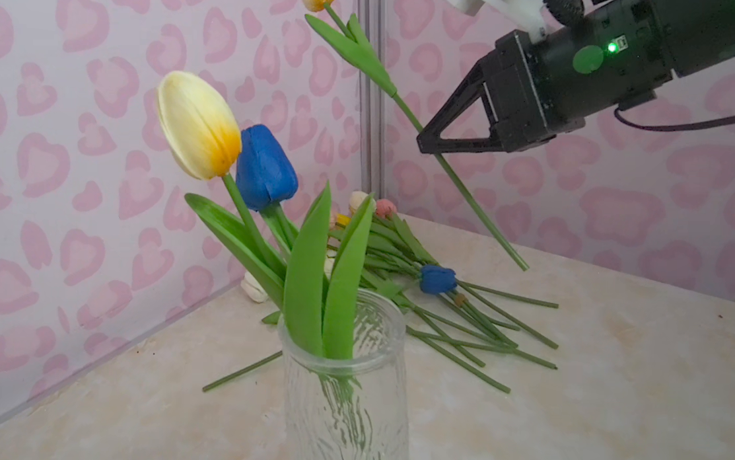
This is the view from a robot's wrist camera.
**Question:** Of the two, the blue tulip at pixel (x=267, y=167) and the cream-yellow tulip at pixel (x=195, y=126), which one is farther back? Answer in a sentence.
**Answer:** Of the blue tulip at pixel (x=267, y=167) and the cream-yellow tulip at pixel (x=195, y=126), the one sitting further away is the blue tulip.

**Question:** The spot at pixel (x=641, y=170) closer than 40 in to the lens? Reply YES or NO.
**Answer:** YES

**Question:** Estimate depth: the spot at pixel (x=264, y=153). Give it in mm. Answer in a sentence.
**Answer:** From where the picture was taken, the spot at pixel (x=264, y=153) is about 222 mm away.

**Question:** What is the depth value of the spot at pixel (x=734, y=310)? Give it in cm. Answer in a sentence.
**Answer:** Seen from the camera, the spot at pixel (x=734, y=310) lies at a depth of 60.0 cm.

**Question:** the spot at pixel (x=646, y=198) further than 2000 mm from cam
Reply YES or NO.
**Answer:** NO

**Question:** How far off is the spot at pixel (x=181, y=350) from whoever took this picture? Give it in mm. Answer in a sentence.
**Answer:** The camera is separated from the spot at pixel (x=181, y=350) by 509 mm.

